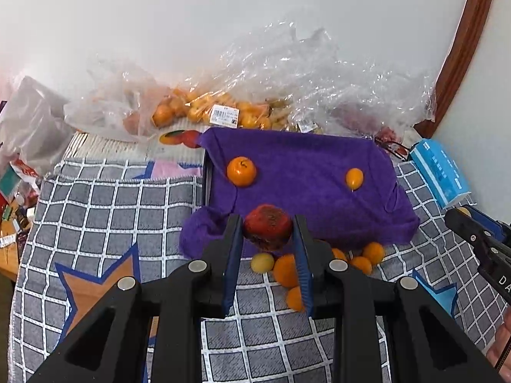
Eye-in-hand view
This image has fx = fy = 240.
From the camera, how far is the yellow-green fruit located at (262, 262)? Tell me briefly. Roughly 25.4 centimeters.
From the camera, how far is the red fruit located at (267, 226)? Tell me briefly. Roughly 11.0 centimeters.
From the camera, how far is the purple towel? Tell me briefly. Roughly 40.0 centimeters.
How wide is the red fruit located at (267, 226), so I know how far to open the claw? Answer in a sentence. I'd say 2.4 centimeters.
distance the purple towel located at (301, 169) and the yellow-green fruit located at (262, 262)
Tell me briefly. approx 19.0 centimeters
